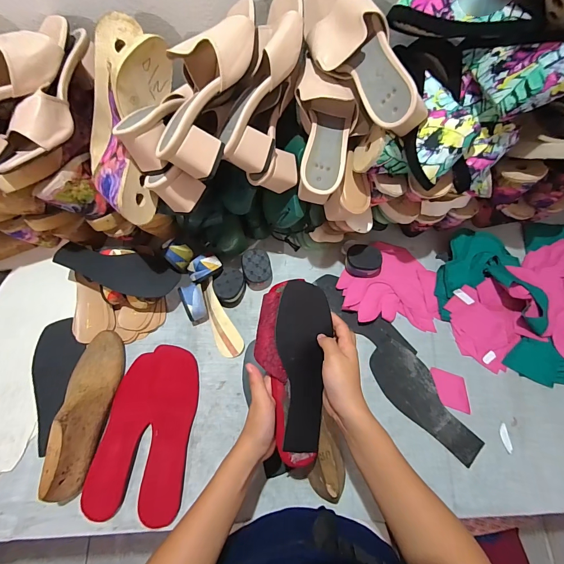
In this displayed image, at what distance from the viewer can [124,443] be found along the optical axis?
1.628 feet

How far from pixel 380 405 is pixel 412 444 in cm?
7.1

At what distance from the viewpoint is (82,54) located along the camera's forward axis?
462mm

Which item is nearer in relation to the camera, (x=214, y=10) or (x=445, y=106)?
(x=445, y=106)

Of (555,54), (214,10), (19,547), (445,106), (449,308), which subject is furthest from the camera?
(19,547)

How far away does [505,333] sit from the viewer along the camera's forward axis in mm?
556

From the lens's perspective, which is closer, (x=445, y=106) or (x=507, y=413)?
(x=445, y=106)

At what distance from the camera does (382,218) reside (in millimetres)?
576

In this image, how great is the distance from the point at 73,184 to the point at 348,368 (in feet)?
1.451

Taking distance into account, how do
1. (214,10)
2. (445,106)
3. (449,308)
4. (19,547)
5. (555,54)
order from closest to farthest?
(555,54) → (445,106) → (214,10) → (449,308) → (19,547)

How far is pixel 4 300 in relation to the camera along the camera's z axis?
23.40 inches

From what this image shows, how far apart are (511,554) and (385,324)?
1.109m

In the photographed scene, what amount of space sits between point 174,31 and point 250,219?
301mm

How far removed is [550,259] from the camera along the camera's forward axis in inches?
23.95

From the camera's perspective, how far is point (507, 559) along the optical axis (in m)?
1.046

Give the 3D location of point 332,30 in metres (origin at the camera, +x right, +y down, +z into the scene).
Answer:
(0.065, -0.321, 0.417)

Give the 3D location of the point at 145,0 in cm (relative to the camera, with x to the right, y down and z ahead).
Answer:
(-19.0, -39.0, 45.4)

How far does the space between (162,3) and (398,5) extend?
12.62 inches

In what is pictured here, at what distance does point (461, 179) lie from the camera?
46.4cm

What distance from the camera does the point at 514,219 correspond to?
0.560 metres

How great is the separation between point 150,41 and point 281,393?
0.477 meters

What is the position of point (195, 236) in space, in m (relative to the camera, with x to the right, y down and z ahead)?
(-0.156, -0.083, 0.590)

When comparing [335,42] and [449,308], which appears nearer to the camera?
[335,42]
